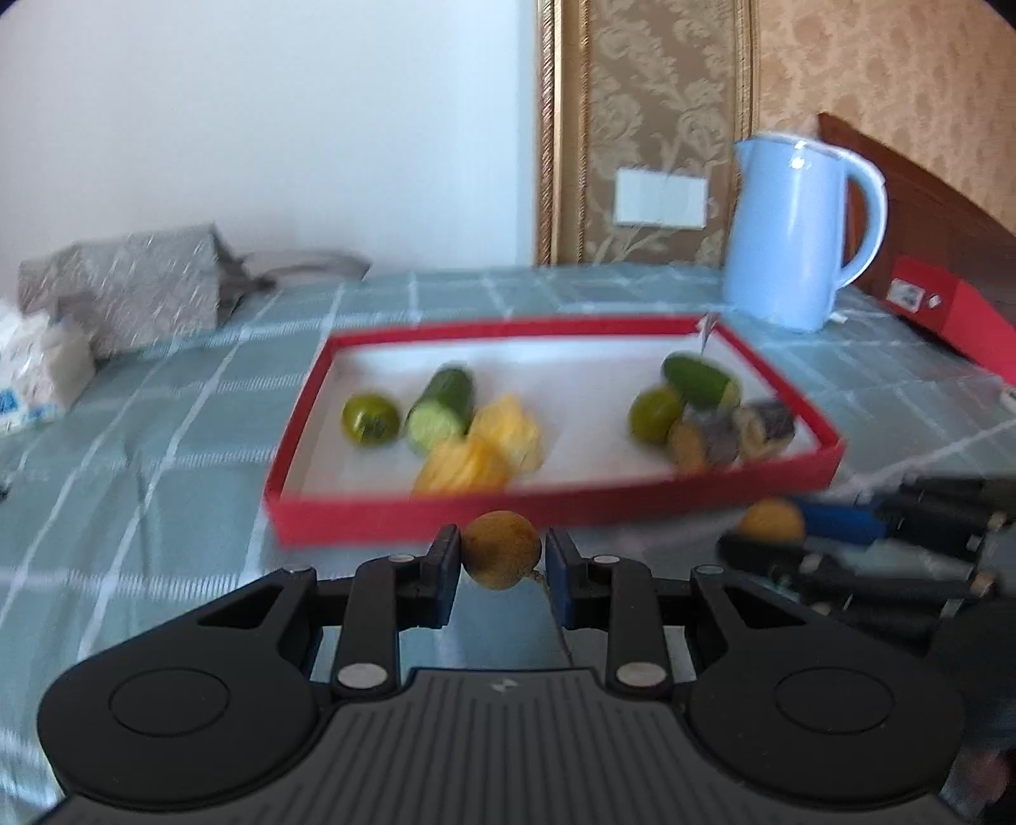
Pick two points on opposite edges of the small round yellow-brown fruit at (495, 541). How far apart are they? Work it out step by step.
Physical size ≈ 2.4 cm
Endpoints: (479, 516), (521, 580)
Size in the image = √((521 − 479)² + (580 − 516)²) = 77 px
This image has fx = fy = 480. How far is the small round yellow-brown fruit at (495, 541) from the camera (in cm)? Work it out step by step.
Distance from the camera = focal length × physical size / size in the image = 480 × 2.4 / 77 = 15.0 cm
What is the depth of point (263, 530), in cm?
21.3
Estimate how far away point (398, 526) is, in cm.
20.2
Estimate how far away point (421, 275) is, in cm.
58.1
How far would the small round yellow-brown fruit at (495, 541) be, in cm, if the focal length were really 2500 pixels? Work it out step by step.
Distance from the camera = focal length × physical size / size in the image = 2500 × 2.4 / 77 = 77.9 cm
